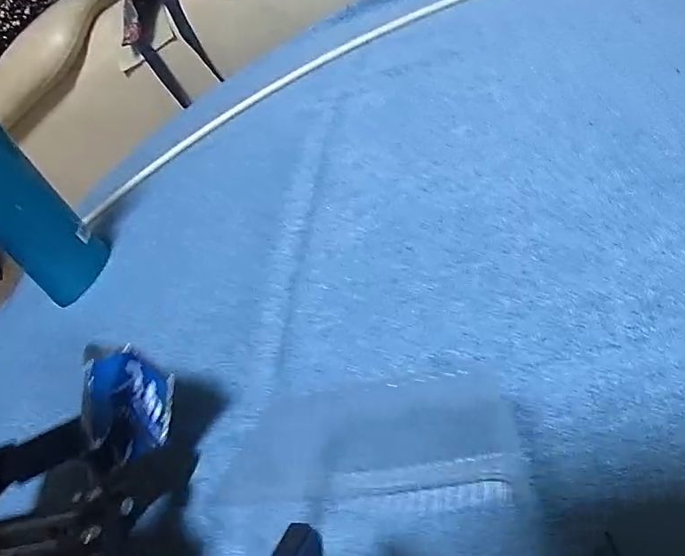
Taking depth into account, the spot at (575, 175) and the spot at (587, 498) are 15.3 cm apart.
The distance from the camera to the spot at (652, 341) is 15.6 cm.
Seen from the camera, of the spot at (324, 74) and the spot at (587, 498) the further one is the spot at (324, 74).
In the real scene, the spot at (324, 74) and the spot at (132, 143) are separated by 45.6 cm, point to point.
